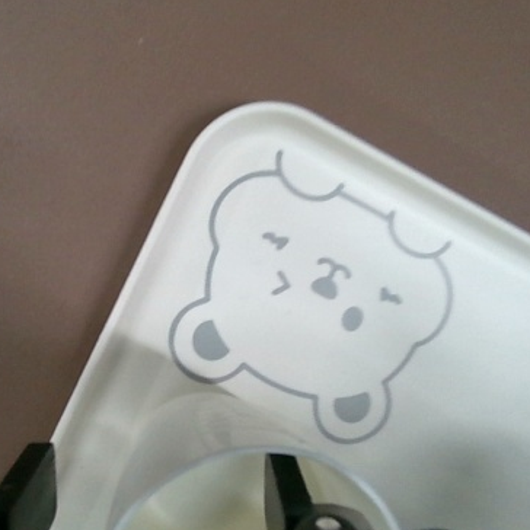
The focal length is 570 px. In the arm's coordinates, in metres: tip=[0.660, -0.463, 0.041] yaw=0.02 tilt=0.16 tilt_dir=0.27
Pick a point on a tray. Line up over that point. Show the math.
Tray: at (313, 281)
Going straight down, the gripper lands at: (148, 443)
Error right in the picture ≈ 0.062 m
Error up in the picture ≈ 0.058 m
Picture right, in the arm's axes = (cos(yaw), sin(yaw)) = (cos(0.02), sin(0.02)) = (1.000, 0.020)
Picture up, in the arm's axes = (-sin(yaw), cos(yaw)) = (-0.020, 1.000)
Move = error right * picture right + error up * picture up = 0.062 * (1.000, 0.020) + 0.058 * (-0.020, 1.000) = (0.061, 0.059) m
New position = tip + move = (0.660, -0.463) + (0.061, 0.059) = (0.721, -0.404) m
Length of the move = sqrt(0.061^2 + 0.059^2) = 0.085 m
Already lined up (within 0.02 m)? 0.085 >= 0.02, so no
